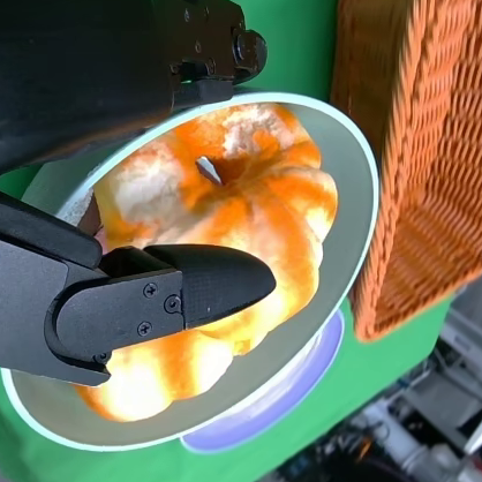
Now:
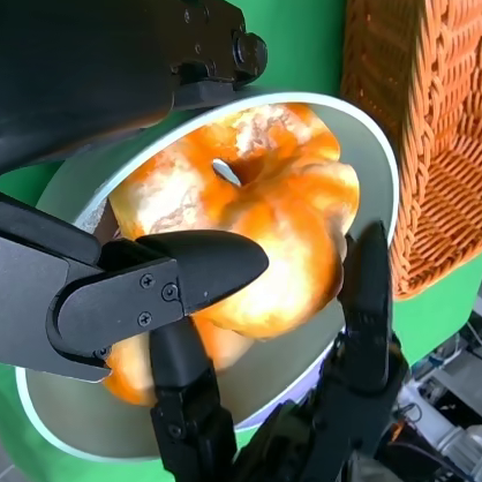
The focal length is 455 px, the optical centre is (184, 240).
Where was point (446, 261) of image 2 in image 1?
[409, 308]
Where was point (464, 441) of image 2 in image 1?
[428, 460]
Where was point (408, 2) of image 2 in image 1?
[381, 101]
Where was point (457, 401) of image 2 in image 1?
[423, 420]
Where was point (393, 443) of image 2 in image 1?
[361, 460]
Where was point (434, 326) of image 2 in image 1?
[400, 357]
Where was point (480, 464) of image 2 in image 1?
out of view
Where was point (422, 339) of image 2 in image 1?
[389, 368]
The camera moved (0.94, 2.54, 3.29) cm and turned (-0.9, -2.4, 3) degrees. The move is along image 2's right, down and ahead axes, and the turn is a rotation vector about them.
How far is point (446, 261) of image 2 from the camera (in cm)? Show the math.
Match in image 1: (409, 308)
Lens distortion: small
With the camera's turn undone = (409, 308) rotated by (0.9, 2.4, -3) degrees = (436, 290)
Parallax in y = 290 − 261 = 29 px
Pixels from centre = 290 − 240 = 50 px
Depth = (focal length × move down − pixels from centre × move ahead) / parallax = (455 × 2.54 − 50 × 3.29) / 29 = (1155.7 − 164.5) / 29 = 991.2 / 29 = 34.2 cm
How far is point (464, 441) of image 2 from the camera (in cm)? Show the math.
Match in image 1: (428, 460)
Lens distortion: too large to triangulate
Depth ≈ 223.3 cm
